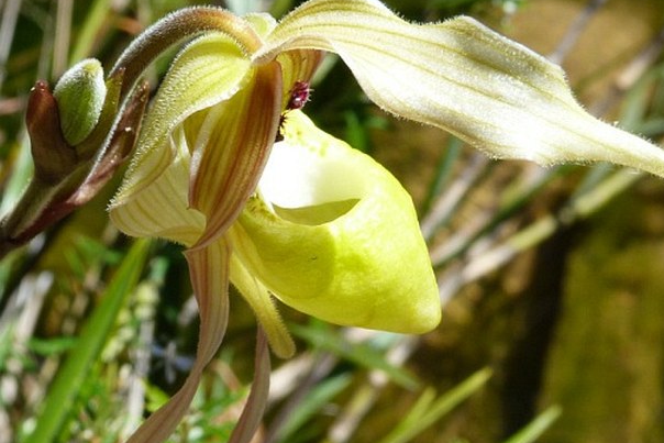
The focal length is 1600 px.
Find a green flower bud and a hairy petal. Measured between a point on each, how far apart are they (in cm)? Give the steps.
Green flower bud: pixel (80, 99), depth ~ 18.2 cm
Hairy petal: pixel (468, 87), depth ~ 18.0 cm
Difference across the image ~ 4.4 cm
Depth difference = 18.2 - 18.0 = 0.2 cm
Distance = sqrt(difference across the image**2 + depth difference**2) = sqrt(4.4**2 + 0.2**2) = 4.4 cm
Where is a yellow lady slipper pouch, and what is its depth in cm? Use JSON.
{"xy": [336, 236], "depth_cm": 20.4}
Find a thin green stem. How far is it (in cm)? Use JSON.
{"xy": [178, 34], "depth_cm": 18.7}
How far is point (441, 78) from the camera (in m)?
0.180
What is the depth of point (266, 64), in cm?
19.4
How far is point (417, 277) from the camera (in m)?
0.202
